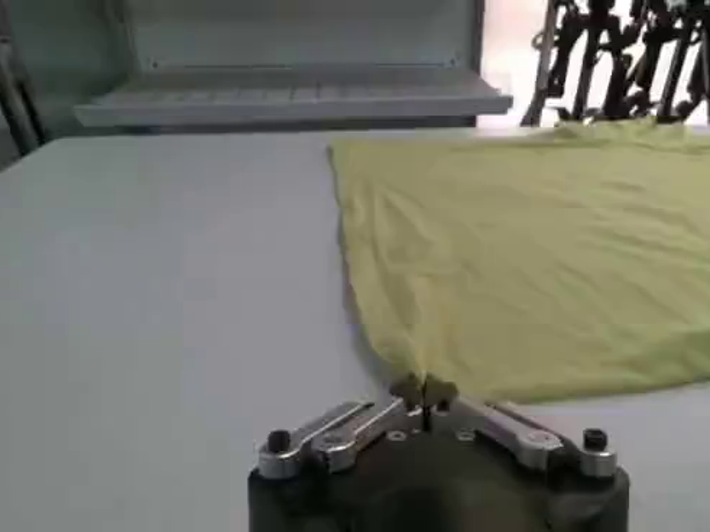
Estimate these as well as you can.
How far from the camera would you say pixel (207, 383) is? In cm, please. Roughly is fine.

24 cm

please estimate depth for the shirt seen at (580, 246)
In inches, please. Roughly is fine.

13 in

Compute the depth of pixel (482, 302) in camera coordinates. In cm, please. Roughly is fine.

29 cm

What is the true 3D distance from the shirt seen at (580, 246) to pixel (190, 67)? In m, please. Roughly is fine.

1.22 m

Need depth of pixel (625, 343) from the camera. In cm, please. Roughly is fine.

25 cm

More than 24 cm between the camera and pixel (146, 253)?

yes

